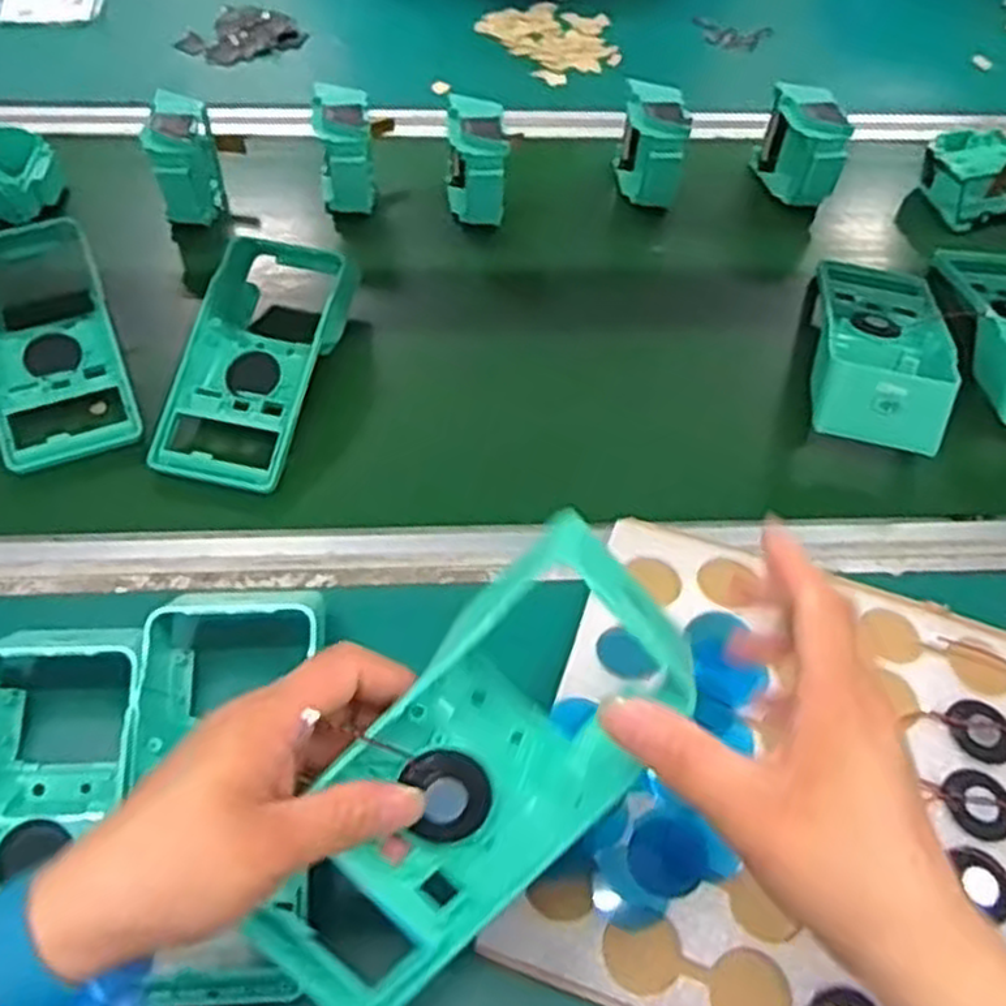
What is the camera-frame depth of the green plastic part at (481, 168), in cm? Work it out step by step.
Edge pixels: (477, 98), (479, 227)
Actual size across the line of sight ≈ 9.8 cm
Apparent size = √((479 - 477)² + (227 - 98)²) = 129 px
Focal length ≈ 920 px
Distance = focal length × actual size / apparent size = 920 × 9.8 / 129 = 69.9 cm
